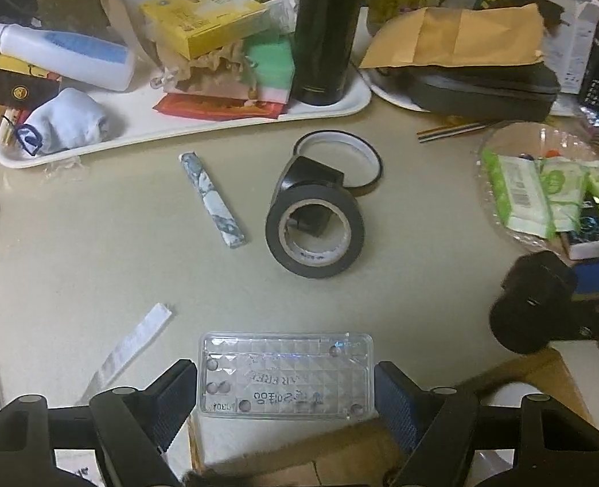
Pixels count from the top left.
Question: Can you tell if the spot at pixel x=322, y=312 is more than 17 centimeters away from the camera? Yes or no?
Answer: yes

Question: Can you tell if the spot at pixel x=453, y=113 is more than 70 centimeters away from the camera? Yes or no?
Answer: no

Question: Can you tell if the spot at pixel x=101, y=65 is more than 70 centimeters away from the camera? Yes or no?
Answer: no

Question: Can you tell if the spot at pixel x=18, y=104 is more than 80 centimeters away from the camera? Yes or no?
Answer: no

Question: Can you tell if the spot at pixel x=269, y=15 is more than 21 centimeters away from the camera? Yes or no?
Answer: yes

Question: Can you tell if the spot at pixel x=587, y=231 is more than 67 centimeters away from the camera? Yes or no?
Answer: no

